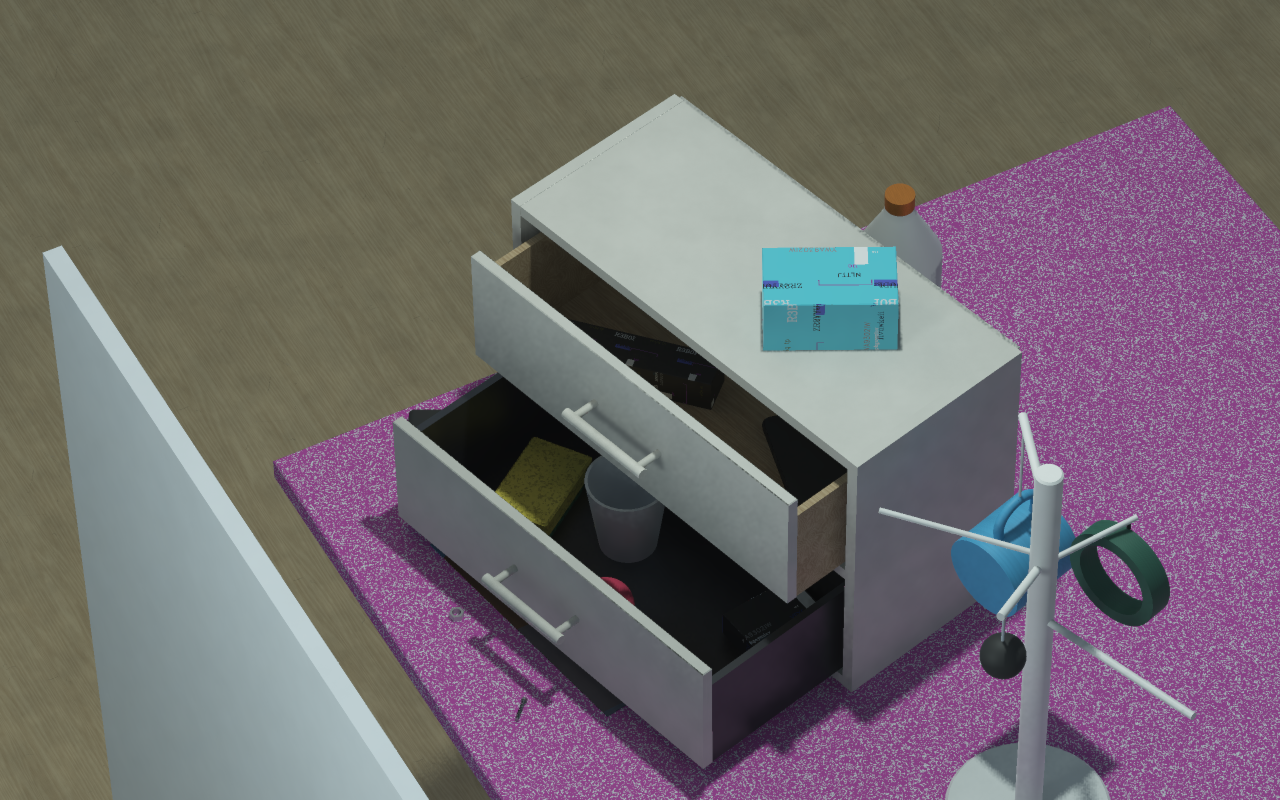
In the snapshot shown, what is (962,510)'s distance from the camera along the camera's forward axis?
5319 mm

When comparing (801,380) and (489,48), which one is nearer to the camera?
(801,380)

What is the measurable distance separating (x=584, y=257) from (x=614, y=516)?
0.868 feet

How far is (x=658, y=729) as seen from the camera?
5313 millimetres

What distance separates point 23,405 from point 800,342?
1906 millimetres

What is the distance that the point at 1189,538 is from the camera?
5.498m

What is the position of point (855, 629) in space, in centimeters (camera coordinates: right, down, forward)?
(20.8, 22.1, 530.0)

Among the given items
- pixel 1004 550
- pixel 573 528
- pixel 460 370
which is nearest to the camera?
pixel 1004 550

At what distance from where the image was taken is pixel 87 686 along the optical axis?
6.574 meters

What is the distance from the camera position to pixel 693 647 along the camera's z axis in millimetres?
5386

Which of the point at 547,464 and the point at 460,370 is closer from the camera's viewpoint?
the point at 547,464

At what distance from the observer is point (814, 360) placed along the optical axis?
522.4 centimetres

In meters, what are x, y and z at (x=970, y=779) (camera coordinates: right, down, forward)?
(0.317, 0.364, 5.271)

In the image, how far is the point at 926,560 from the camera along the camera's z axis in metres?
5.324

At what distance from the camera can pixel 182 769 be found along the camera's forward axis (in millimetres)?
5492

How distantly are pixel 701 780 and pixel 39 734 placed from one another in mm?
1454

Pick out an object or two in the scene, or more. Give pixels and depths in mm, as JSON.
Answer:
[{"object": "sponge", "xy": [545, 483], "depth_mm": 5499}]

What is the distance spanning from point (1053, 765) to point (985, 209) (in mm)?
771
